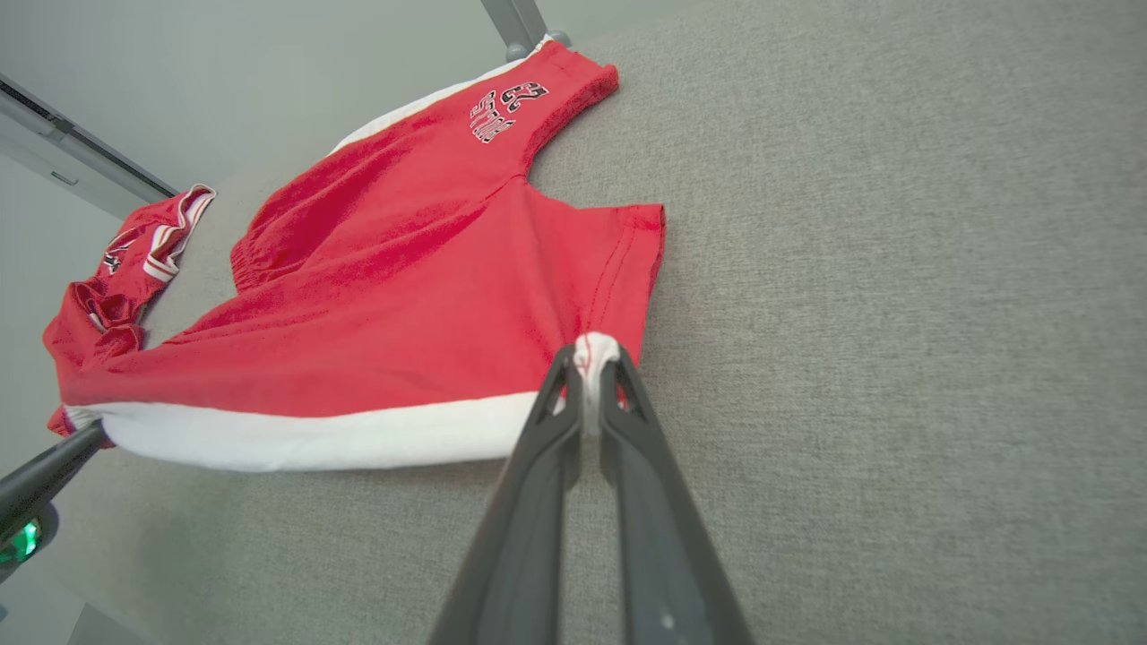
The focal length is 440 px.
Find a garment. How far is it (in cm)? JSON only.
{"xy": [403, 288], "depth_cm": 25.0}
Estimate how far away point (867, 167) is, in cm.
19.4
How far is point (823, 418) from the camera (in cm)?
15.7
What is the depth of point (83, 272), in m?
0.796
